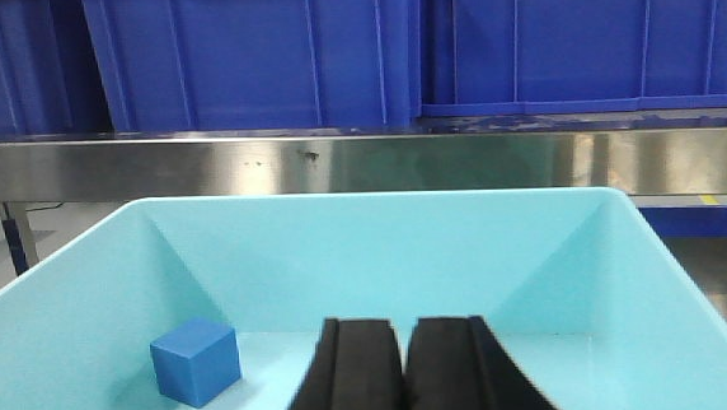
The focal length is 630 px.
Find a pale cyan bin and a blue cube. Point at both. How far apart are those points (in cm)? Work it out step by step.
Pale cyan bin: pixel (378, 201), depth: about 40.3 cm
Blue cube: pixel (193, 360), depth: about 35.1 cm
Offset across the image: about 13.3 cm
Depth offset = 40.3 - 35.1 = 5.2 cm
Distance = sqrt(offset across the image^2 + depth offset^2) = sqrt(13.3^2 + 5.2^2) = 14.3 cm
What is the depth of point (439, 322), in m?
0.106
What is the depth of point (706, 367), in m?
0.244
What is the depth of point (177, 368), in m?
0.355
